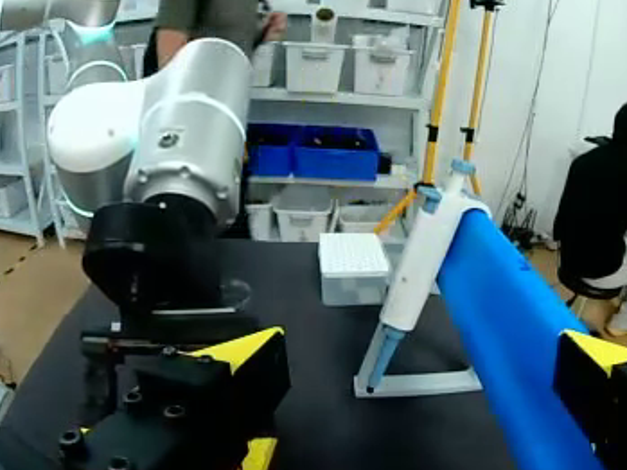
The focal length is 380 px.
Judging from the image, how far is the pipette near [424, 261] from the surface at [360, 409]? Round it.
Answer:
0.23 meters.
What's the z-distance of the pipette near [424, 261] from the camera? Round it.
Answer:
0.27 meters.
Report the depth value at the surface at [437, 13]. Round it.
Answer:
1.53 meters.
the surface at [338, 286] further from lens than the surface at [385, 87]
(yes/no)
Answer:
No.
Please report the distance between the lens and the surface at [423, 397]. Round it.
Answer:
0.42 meters.
